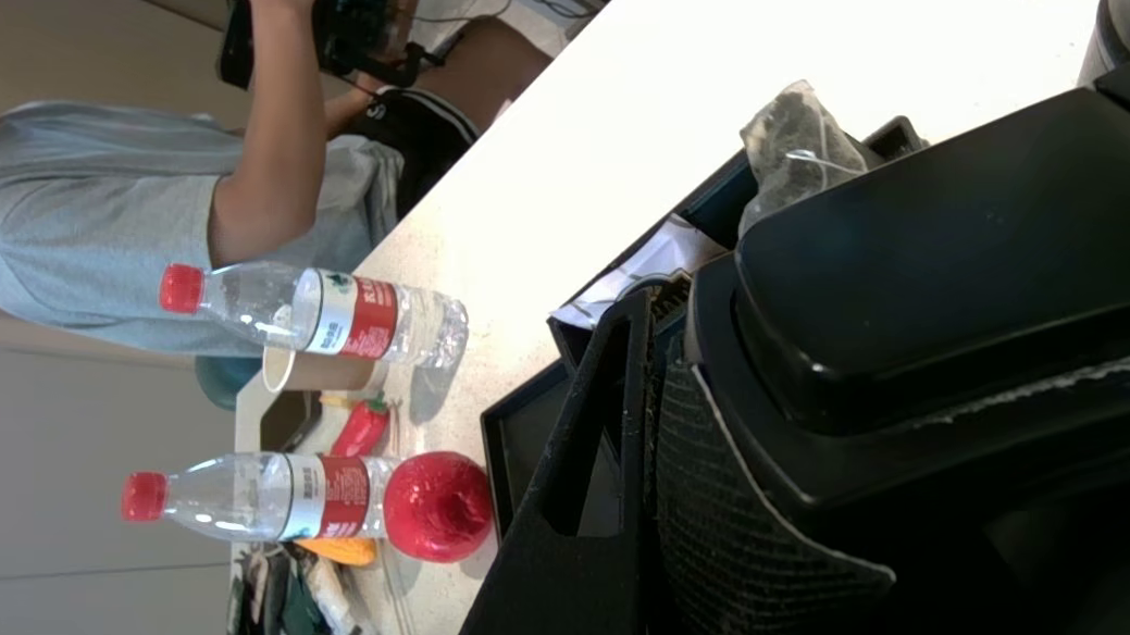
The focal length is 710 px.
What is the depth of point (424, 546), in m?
0.486
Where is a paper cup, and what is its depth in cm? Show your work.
Location: (299, 371)
Edges: (262, 368), (370, 382)
Size in pixels = √((370 − 262)² + (382 − 368)²) = 109 px
True size ≈ 9.8 cm
Distance from the camera = focal length × true size ÷ size in pixels = 710 × 9.8 ÷ 109 = 63.8 cm
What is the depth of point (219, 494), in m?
0.484
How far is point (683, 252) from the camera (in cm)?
30.6
